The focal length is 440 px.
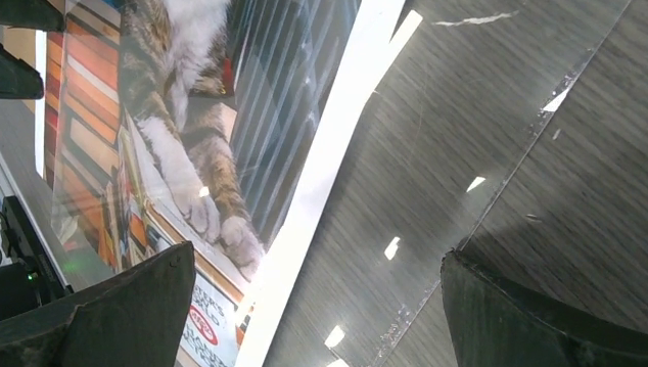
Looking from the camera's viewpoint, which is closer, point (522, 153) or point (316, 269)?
point (522, 153)

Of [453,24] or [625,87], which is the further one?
[453,24]

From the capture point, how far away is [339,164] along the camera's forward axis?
170 mm

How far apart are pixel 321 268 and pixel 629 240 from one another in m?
0.11

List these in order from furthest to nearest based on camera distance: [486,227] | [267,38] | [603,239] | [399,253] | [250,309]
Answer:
[250,309]
[267,38]
[399,253]
[486,227]
[603,239]

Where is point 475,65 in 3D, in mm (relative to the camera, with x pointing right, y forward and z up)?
(45, 133, 35)

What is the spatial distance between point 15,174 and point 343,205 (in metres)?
0.41

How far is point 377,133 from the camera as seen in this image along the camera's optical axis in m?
0.16

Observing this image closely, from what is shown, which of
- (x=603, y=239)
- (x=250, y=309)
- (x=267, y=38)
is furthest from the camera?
(x=250, y=309)

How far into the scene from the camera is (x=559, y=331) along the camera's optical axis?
0.08 metres

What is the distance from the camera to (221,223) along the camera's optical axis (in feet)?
0.73

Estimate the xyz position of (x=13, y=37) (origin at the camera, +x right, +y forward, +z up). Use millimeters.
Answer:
(-258, 371, 121)

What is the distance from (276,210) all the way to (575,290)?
0.387ft

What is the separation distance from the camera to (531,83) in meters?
0.12

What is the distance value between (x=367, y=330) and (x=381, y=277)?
26 millimetres

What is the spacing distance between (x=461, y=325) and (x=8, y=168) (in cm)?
48.2

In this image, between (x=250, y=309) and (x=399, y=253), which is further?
(x=250, y=309)

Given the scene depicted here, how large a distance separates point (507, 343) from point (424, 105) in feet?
0.26

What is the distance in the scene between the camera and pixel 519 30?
0.12 m

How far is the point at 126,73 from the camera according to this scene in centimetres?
25.9

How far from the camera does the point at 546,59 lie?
12.0 centimetres

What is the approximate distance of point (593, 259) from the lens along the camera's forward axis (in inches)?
4.71

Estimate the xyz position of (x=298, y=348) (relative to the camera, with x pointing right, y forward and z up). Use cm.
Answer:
(-1.2, 20.2, -7.7)
